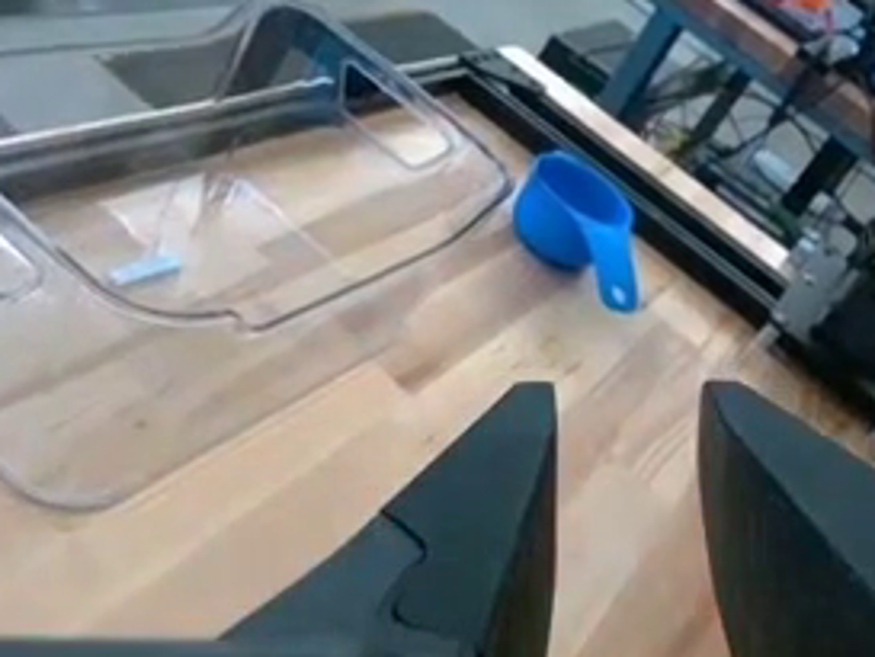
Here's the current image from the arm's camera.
the blue cup width (real) ... 9.2 centimeters
the blue cup camera depth ... 67.1 centimeters
